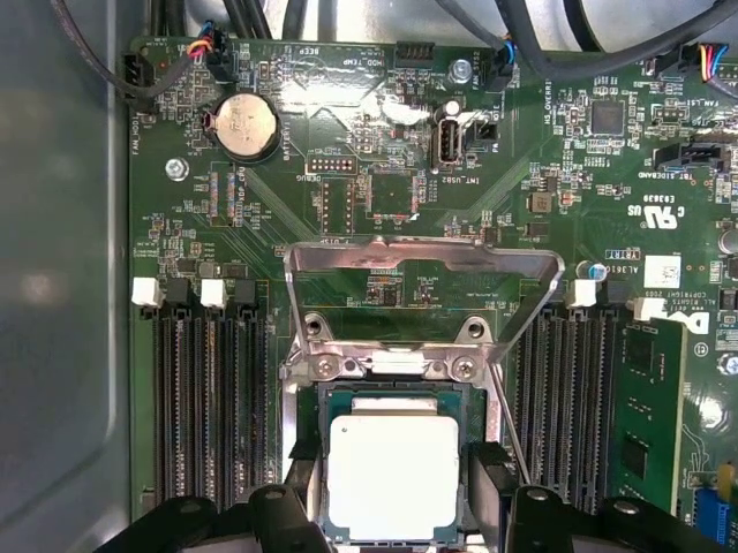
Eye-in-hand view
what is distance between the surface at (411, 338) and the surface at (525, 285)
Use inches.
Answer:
1.7 inches
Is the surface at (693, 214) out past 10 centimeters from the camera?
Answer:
yep
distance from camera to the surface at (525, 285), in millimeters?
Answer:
160 millimeters
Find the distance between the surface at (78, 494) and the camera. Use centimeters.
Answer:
13.3 centimeters
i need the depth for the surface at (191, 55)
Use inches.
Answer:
5.2 inches
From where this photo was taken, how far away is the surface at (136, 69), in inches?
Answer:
5.7 inches
